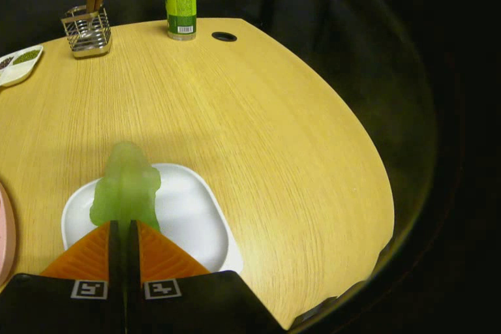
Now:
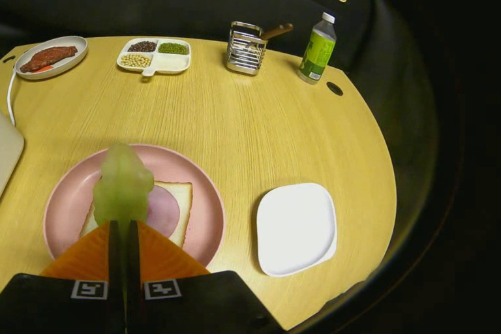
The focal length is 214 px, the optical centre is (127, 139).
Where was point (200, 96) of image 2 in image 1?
[34, 97]
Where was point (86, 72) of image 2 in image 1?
out of view
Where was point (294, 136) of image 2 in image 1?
[144, 107]
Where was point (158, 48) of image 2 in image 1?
[13, 61]
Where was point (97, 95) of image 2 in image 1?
out of view
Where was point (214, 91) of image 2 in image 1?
[51, 87]
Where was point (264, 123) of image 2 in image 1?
[100, 104]
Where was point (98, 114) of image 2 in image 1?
out of view
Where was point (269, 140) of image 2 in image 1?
[102, 122]
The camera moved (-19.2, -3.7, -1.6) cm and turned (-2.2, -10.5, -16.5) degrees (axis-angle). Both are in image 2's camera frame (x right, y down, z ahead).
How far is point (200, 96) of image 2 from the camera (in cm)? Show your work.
Match in image 1: (34, 97)
Lens distortion: too large to triangulate
Estimated depth ≈ 35.5 cm
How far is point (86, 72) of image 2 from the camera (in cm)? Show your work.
Match in image 1: out of view, so can't triangulate
Estimated depth ≈ 45.1 cm
